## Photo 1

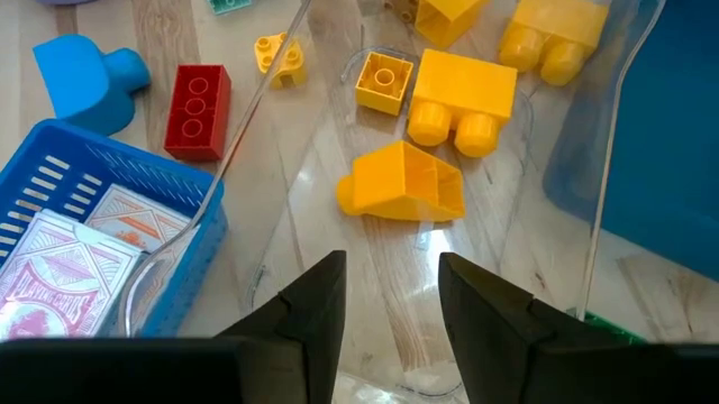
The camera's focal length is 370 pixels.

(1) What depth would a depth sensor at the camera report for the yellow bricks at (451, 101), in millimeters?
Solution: 232
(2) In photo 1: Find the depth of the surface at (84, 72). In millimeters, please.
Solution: 240
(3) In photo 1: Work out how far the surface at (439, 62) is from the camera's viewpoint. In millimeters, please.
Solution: 241
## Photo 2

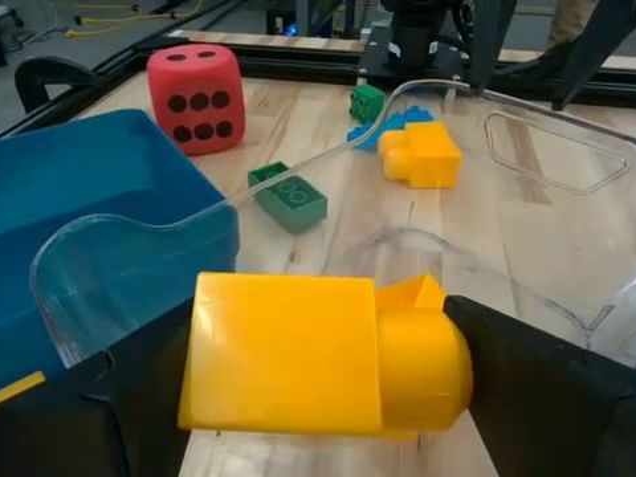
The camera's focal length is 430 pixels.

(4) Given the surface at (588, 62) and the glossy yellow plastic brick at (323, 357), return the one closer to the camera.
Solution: glossy yellow plastic brick at (323, 357)
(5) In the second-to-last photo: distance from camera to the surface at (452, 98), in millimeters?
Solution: 233
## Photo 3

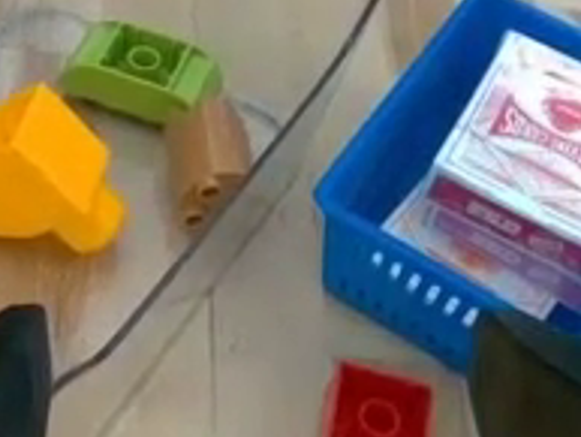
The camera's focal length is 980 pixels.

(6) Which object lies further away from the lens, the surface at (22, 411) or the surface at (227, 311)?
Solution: surface at (227, 311)
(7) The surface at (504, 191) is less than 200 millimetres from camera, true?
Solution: no
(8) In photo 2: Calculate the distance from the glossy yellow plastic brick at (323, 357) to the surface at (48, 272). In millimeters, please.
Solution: 113
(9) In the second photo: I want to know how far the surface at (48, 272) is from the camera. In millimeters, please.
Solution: 142
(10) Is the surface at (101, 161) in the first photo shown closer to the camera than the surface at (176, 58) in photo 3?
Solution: yes
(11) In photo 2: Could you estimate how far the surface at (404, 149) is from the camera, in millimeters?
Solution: 364
